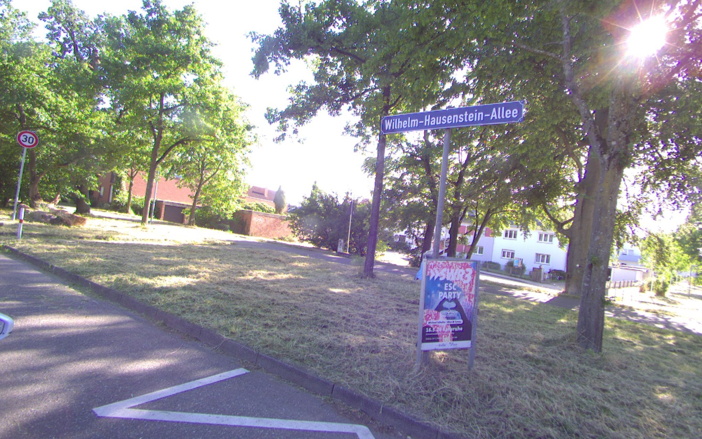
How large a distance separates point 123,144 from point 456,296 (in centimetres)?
1940

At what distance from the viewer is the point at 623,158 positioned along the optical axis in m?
4.73

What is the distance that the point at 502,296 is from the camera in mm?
10778

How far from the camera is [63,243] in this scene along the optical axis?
967 cm

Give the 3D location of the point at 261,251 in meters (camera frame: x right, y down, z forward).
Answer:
(-3.88, 0.91, 15.29)

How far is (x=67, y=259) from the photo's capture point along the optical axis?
7.55m

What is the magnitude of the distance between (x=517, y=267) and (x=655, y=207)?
22.2 m

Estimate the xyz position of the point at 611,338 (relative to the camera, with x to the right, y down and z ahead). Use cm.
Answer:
(468, 190, 652)

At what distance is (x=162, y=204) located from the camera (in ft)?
127

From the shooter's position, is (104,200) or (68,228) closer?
(68,228)

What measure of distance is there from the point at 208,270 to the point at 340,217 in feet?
52.9

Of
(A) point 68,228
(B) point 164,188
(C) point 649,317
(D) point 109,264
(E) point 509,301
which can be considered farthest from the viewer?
(B) point 164,188

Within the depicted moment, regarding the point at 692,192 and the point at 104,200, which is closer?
the point at 692,192

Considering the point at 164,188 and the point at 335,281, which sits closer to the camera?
the point at 335,281

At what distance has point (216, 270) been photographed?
835cm

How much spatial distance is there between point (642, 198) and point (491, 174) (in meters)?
7.30

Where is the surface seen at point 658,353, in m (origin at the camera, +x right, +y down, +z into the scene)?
(5.10, 1.98, 6.01)

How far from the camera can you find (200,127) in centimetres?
1674

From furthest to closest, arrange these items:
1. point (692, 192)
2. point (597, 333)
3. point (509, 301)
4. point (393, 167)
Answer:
point (393, 167), point (692, 192), point (509, 301), point (597, 333)

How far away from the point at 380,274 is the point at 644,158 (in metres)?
8.53

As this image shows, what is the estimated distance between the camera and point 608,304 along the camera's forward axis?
4844 mm

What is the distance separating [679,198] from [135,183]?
47.3m

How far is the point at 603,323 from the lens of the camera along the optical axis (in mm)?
4876
